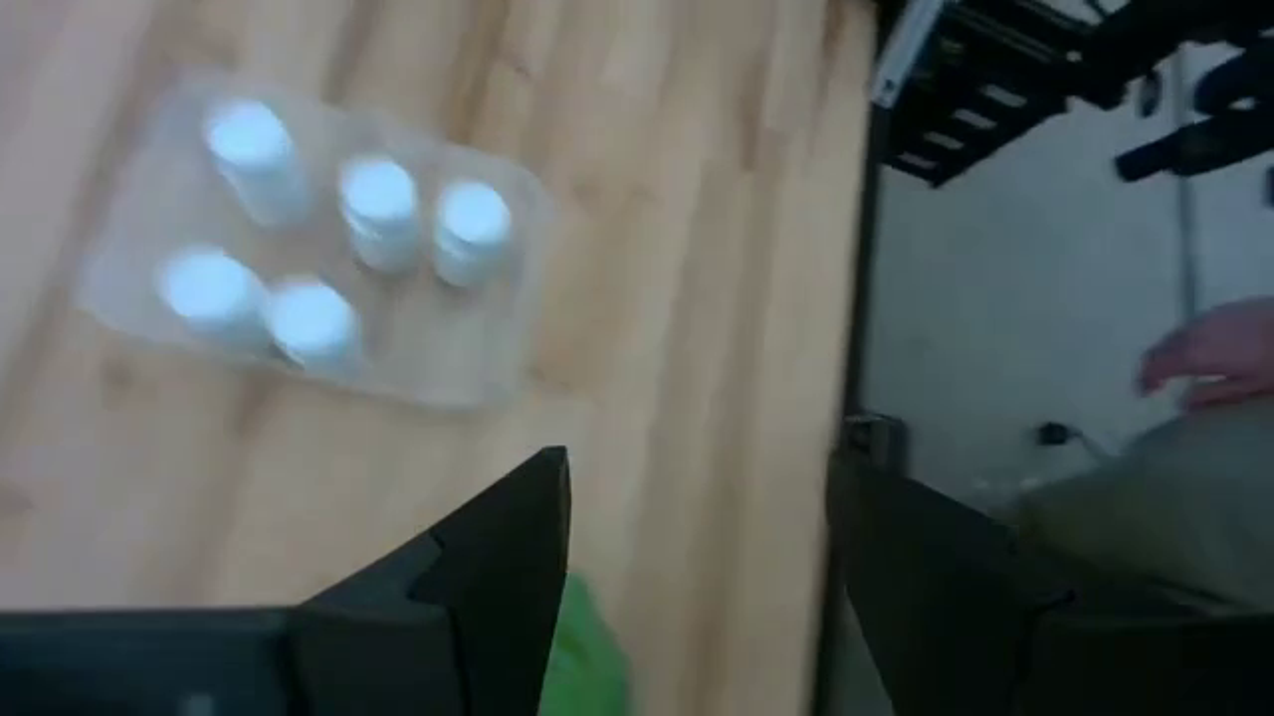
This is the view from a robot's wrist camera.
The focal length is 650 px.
Estimate the actual length of the bottle seen at <245, 132>.
(A) 79 mm (B) 155 mm
Answer: A
Not the length, the width: how wide is the bottle seen at <245, 132>?
(A) 74 mm (B) 40 mm
Answer: B
Ignore everything else; how wide is the white cap seen at <474, 217>?
(A) 20 mm (B) 40 mm
Answer: B
